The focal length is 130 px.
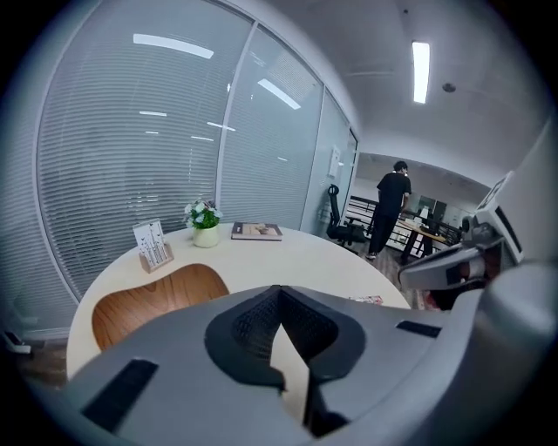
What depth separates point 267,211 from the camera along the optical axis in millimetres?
1158

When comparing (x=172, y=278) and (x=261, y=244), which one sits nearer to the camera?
(x=172, y=278)

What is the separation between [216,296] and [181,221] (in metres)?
0.66

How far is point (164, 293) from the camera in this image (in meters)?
0.20

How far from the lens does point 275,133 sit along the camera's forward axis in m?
0.94

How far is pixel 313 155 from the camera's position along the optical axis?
4.623ft

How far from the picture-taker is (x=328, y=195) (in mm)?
2054

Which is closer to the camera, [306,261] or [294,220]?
[306,261]

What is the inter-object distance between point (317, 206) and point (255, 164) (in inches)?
48.51

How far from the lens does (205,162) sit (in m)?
0.67

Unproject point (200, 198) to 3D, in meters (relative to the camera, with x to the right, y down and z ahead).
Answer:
(-0.475, -0.154, 0.721)

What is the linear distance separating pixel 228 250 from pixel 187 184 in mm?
489

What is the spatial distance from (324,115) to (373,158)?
2.30 m

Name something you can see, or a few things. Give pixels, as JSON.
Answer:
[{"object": "bowl", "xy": [148, 300]}, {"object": "person", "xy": [391, 210]}]

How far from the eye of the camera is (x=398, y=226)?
99.30 inches

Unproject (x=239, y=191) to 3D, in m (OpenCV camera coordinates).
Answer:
(-0.283, -0.229, 0.892)

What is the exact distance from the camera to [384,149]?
7.558ft

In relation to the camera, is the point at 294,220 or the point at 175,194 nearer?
the point at 175,194
